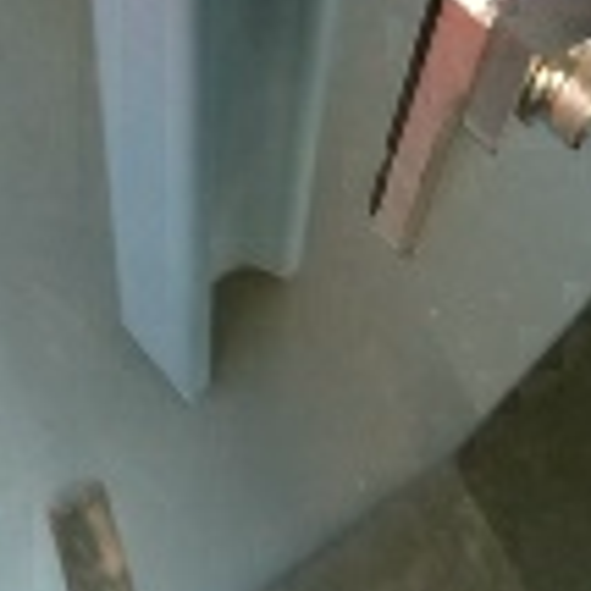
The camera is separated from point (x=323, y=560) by 17.2 centimeters.
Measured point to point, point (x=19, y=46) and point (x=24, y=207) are 4.1 centimeters apart.
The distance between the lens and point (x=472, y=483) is 18.0 centimeters.
